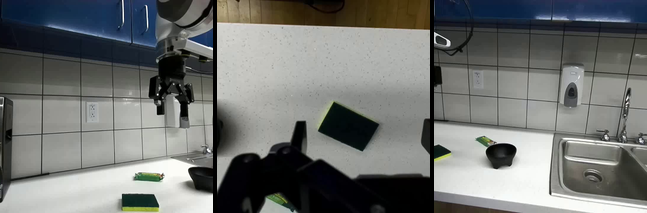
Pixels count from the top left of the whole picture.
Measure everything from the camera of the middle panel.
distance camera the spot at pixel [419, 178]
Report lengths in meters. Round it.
0.09 m
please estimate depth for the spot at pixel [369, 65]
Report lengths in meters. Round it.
0.43 m
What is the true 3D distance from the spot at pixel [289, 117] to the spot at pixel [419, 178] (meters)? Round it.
0.37 m
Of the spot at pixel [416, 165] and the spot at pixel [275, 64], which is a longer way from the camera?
The spot at pixel [416, 165]
